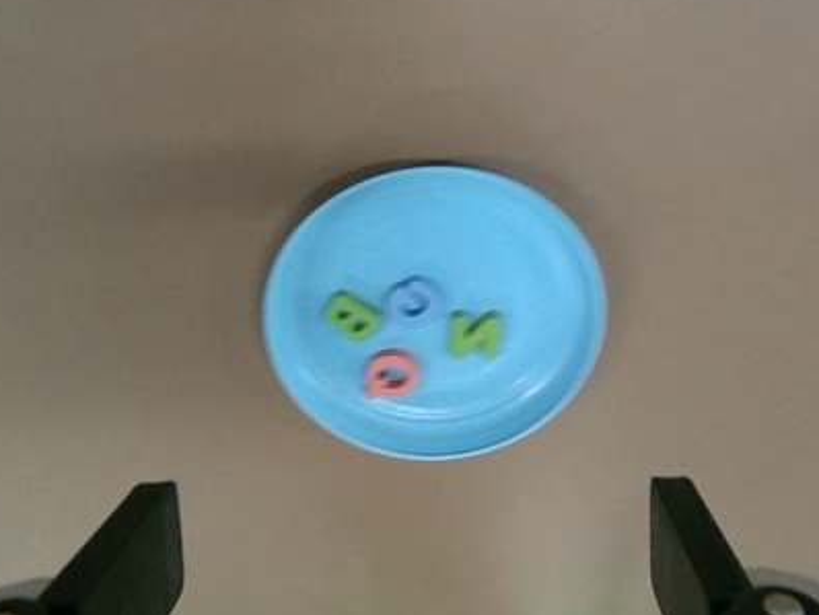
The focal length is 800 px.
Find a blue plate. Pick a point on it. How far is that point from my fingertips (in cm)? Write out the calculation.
Where the fingertips would meet: at (415, 492), depth ≈ 16.4 cm
Blue plate: at (433, 303), depth ≈ 47.9 cm
Forward = object depth − fingertip depth = 47.9 − 16.4 = 31.5 cm
Right of the fingertips ≈ -1.0 cm
Down from the fingertips ≈ 0.1 cm
Distance = √(forward² + right² + down²) = √(31.5² + (-1.0)² + 0.1²) = 31.5 cm
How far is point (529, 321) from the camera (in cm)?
49.1
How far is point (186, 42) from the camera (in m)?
0.422
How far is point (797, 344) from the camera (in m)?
0.512
